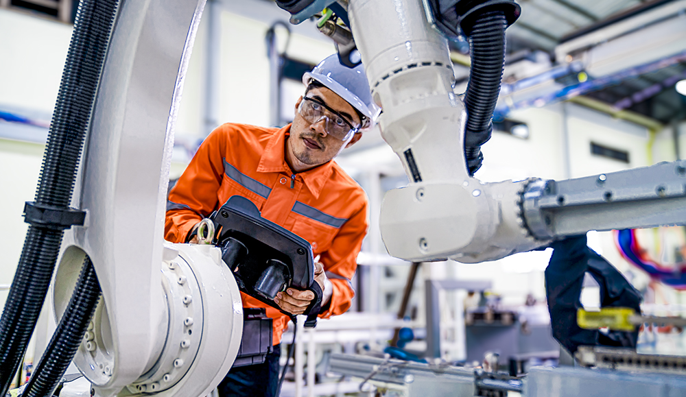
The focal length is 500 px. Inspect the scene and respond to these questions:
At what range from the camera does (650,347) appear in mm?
7566

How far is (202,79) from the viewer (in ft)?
16.1

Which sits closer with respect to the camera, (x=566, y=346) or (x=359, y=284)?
(x=566, y=346)

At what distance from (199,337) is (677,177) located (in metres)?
0.69

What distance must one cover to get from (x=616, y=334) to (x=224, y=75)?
14.4 ft

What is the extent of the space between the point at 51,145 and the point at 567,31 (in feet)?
24.6

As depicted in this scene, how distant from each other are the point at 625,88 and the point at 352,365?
8926 mm

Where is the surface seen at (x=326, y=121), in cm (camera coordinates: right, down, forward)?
(-5, -24, 157)

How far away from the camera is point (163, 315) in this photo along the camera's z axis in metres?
0.77

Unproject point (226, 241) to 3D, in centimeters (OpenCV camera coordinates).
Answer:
(-22, 8, 94)

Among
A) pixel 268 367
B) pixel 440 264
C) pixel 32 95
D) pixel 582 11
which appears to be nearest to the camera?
pixel 268 367

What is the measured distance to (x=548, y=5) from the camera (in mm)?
6344

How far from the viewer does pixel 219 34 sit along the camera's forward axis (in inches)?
194

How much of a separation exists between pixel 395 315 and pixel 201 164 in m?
3.43

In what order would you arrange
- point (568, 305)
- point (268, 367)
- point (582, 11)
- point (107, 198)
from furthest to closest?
point (582, 11), point (268, 367), point (568, 305), point (107, 198)

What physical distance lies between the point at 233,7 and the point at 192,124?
1.34m

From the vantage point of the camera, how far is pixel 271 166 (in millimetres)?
1619

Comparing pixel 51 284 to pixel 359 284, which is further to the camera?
pixel 359 284

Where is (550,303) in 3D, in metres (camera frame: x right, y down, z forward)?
(0.61, 0.31, 1.47)

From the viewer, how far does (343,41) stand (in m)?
1.11

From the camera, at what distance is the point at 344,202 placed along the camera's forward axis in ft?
5.86

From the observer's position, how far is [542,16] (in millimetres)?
6574

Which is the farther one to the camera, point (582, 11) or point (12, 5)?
point (582, 11)
